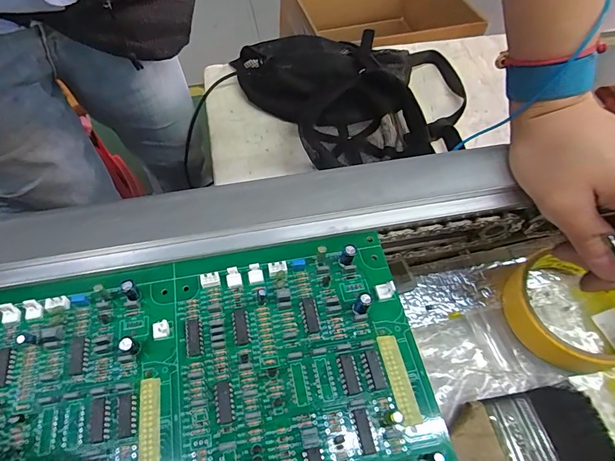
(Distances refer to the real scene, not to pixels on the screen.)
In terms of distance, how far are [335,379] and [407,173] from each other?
13.1 centimetres

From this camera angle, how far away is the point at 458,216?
255 mm

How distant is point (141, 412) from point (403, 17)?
1.164 meters

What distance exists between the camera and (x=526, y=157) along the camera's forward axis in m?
0.244

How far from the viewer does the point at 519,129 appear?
25.2cm

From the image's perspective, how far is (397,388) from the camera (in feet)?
0.647

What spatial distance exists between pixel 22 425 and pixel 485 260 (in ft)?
1.099

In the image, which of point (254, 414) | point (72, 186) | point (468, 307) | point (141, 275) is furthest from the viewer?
point (72, 186)

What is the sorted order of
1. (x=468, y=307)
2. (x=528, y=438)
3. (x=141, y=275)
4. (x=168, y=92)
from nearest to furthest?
(x=141, y=275) → (x=528, y=438) → (x=468, y=307) → (x=168, y=92)

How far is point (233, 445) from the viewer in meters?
0.179

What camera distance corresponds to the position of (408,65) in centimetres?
64.3

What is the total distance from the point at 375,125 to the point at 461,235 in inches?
14.58

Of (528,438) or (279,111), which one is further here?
(279,111)

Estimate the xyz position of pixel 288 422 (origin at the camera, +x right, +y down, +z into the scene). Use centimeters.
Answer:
(-1.0, 9.2, 18.6)

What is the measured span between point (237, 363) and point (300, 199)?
10.3 centimetres

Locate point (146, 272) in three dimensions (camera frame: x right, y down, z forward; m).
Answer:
(-0.094, 0.024, 0.221)

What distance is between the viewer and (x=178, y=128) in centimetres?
62.5

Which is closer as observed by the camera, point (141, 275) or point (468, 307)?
point (141, 275)

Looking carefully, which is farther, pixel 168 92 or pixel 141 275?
pixel 168 92

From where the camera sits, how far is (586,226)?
0.233m

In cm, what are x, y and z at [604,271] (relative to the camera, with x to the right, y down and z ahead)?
(16.9, 2.4, 23.9)

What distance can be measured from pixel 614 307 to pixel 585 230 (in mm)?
122

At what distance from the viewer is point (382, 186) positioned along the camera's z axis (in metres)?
0.246
